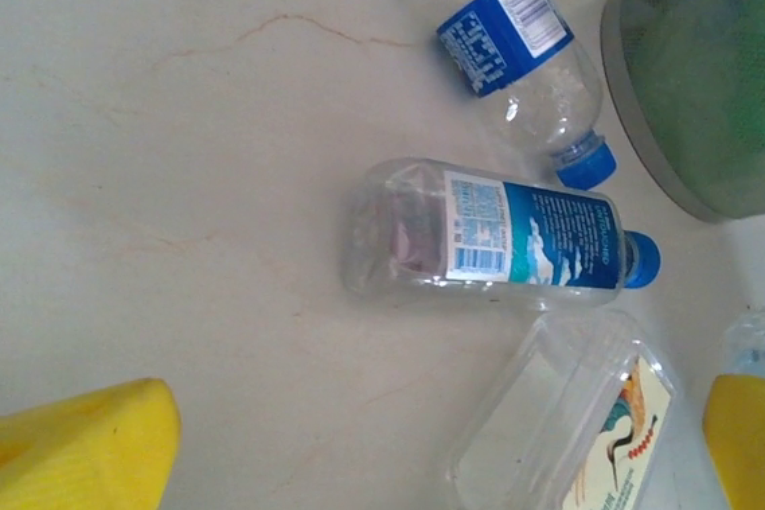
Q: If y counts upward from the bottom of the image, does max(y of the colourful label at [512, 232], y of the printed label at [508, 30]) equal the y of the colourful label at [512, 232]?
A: no
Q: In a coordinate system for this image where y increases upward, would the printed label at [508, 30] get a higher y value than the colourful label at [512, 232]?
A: yes
